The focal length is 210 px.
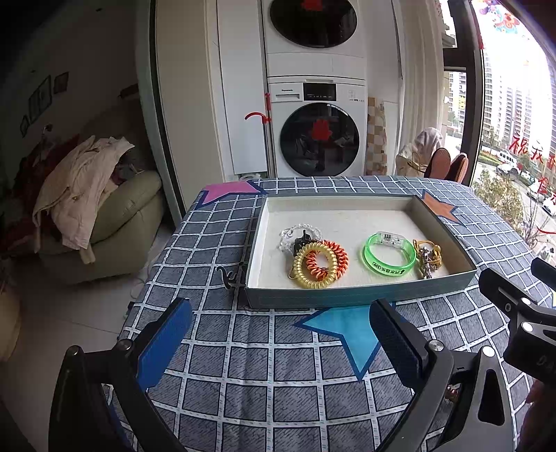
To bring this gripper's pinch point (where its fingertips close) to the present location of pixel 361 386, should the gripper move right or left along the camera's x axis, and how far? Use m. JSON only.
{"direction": "right", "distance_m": 0.072}

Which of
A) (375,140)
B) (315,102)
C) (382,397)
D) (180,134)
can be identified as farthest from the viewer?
(375,140)

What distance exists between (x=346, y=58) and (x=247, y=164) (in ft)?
3.051

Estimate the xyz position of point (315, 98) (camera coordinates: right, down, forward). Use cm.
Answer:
(20.5, -80.5, 104.5)

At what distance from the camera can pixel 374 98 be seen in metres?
1.081

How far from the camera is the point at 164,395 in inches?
5.63

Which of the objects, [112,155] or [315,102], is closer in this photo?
[112,155]

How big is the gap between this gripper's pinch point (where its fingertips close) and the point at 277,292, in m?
0.077

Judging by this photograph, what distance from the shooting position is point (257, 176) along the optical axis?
1373 millimetres

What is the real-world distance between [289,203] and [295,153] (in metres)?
0.985

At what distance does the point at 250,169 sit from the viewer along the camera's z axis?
1.334 m

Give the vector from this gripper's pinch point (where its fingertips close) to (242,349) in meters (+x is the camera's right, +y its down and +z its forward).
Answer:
(-0.036, 0.074, 0.057)

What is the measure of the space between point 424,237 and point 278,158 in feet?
3.680

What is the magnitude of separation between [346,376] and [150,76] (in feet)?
4.099

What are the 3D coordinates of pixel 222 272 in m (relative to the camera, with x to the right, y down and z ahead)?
(-0.078, 0.046, 0.280)

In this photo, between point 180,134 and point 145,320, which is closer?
point 145,320

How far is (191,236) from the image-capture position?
13.86 inches

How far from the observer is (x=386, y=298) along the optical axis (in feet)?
0.689

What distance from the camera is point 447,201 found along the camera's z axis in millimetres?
405

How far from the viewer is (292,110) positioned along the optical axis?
1.087 metres

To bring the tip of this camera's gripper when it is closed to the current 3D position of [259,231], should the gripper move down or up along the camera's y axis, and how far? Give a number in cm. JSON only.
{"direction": "up", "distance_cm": 4.5}

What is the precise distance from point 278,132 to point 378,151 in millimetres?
697

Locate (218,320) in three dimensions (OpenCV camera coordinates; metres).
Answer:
(-0.068, 0.091, 0.219)

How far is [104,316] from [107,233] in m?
0.462

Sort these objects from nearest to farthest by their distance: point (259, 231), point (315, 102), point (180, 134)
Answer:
point (259, 231), point (180, 134), point (315, 102)

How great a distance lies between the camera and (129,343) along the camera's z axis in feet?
0.203

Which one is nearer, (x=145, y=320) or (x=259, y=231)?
(x=145, y=320)
